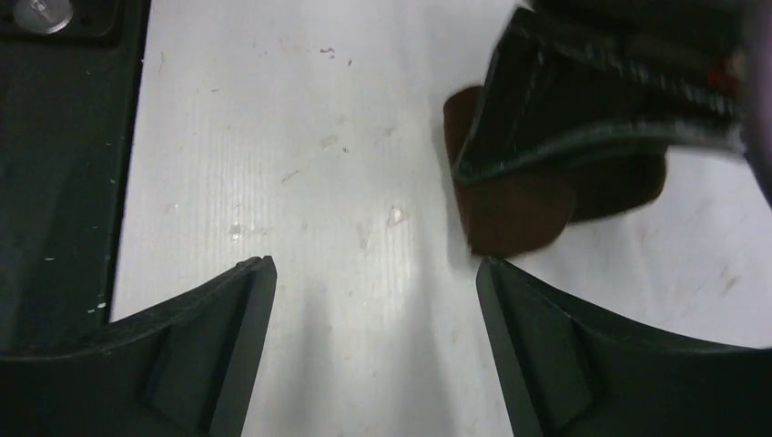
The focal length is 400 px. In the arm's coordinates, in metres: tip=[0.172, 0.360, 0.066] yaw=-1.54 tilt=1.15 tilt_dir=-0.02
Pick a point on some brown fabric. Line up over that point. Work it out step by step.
Brown fabric: pixel (518, 208)
Going straight down, the gripper lands at: (361, 285)
Offset right in the image ≈ 0.077 m
Offset up in the image ≈ 0.037 m
Image right, in the arm's axes = (cos(yaw), sin(yaw)) = (cos(-1.54), sin(-1.54)) = (0.031, -1.000)
Image up, in the arm's axes = (-sin(yaw), cos(yaw)) = (1.000, 0.031)
Move = offset right × image right + offset up × image up = 0.077 × (0.031, -1.000) + 0.037 × (1.000, 0.031) = (0.039, -0.076) m
Target = tip + move = (0.172, 0.360) + (0.039, -0.076) = (0.211, 0.284) m
Distance to move = √(0.039² + (-0.076)²) = 0.085 m
Lined up before moving (within 0.02 m)? 0.085 ≥ 0.02, so no
